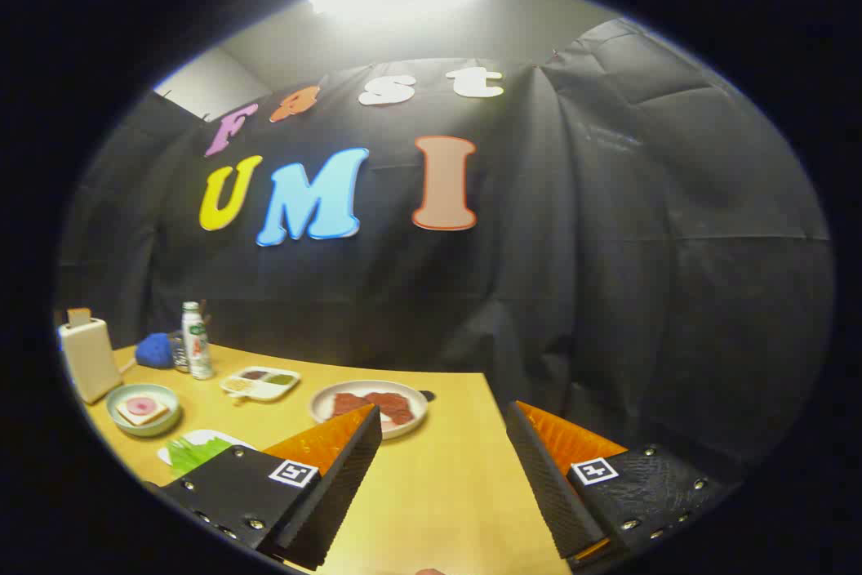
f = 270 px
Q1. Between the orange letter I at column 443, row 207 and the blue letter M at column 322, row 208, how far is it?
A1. 319 mm

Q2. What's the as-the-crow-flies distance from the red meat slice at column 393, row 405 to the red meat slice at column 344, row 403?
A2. 88 mm

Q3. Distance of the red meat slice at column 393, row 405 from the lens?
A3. 424 mm

